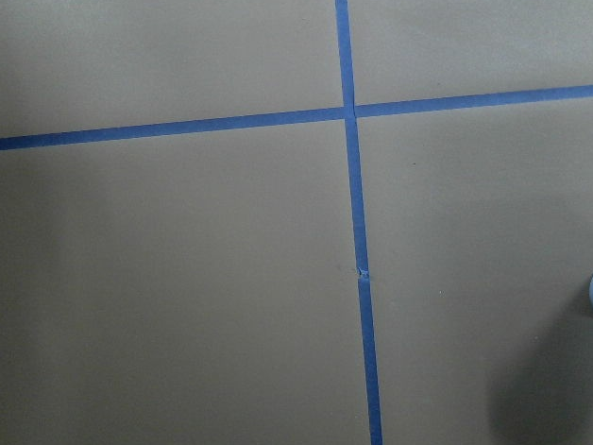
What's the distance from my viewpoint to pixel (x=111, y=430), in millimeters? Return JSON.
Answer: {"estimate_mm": 374}
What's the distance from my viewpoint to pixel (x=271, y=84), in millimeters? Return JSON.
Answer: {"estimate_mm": 364}
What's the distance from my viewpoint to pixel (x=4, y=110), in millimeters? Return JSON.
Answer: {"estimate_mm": 368}
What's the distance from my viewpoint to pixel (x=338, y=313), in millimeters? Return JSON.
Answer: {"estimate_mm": 369}
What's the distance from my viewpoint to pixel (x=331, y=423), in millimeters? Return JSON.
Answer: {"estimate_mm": 371}
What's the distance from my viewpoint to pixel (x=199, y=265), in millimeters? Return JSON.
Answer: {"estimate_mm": 369}
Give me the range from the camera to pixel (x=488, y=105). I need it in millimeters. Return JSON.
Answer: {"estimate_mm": 362}
